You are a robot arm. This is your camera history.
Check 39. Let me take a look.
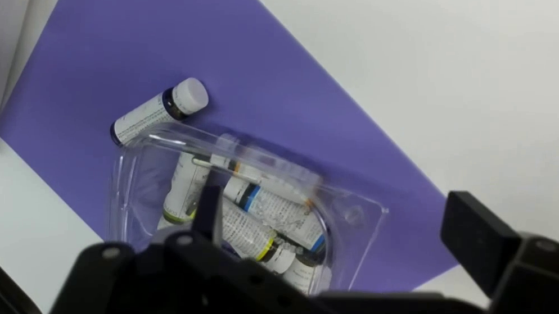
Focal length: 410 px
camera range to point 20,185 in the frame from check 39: 386 millimeters
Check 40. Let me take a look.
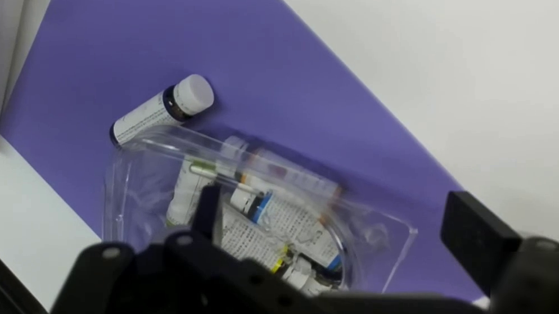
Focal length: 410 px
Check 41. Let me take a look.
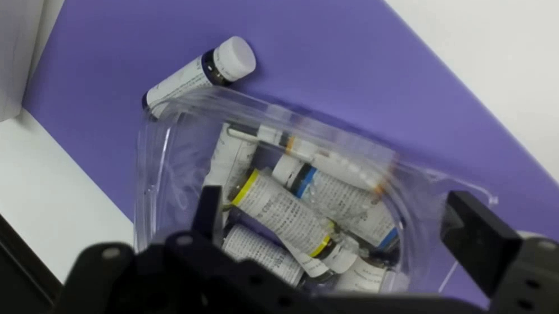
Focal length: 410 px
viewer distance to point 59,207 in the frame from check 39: 380 millimeters
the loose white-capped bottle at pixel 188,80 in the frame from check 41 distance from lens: 236 millimeters
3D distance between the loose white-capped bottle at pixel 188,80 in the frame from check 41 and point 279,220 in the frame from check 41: 95 millimeters
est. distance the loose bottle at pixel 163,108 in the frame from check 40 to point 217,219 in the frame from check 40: 133 millimeters
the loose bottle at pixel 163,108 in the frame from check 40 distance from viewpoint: 247 millimeters
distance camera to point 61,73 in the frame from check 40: 298 millimeters
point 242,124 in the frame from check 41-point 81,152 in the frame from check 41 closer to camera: Point 242,124 in the frame from check 41
